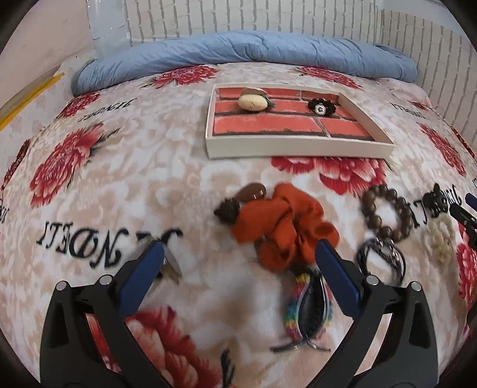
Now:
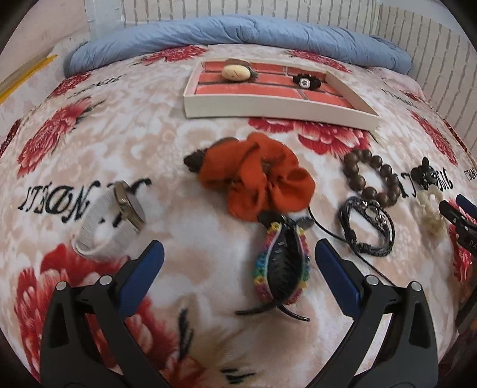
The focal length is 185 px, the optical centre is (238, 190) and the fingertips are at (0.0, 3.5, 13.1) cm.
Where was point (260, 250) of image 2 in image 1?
[291, 298]
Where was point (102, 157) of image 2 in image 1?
[124, 199]
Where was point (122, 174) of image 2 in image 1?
[150, 222]
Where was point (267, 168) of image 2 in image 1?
[295, 218]
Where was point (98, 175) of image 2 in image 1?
[123, 220]
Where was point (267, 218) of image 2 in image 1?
[296, 268]
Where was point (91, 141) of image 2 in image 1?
[110, 179]
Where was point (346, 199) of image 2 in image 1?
[365, 241]
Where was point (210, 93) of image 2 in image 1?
[232, 134]
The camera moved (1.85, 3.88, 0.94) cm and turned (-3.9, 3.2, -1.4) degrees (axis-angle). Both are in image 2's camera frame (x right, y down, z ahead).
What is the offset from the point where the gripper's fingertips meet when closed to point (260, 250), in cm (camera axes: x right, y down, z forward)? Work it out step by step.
Match in image 1: (291, 298)
Lens distortion: too large to triangulate
Depth ≈ 13.9 cm
Right of the camera ≈ 1.8 cm
Down from the camera ≈ 4.8 cm
From the fingertips = (right, down, depth) - fingertips = (1.8, 4.8, 13.9) - (0.0, 3.5, 13.1) = (1.8, 1.3, 0.8) cm
Between the fingers? maybe
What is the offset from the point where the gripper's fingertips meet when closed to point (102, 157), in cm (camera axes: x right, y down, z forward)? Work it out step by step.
Match in image 1: (124, 199)
Lens distortion: too large to triangulate
Depth ≈ 19.1 cm
Right of the camera ≈ -17.9 cm
Down from the camera ≈ -4.3 cm
From the fingertips = (right, down, depth) - fingertips = (-17.9, -4.3, 19.1) - (0.0, 3.5, 13.1) = (-17.9, -7.8, 6.0) cm
Between the fingers? no
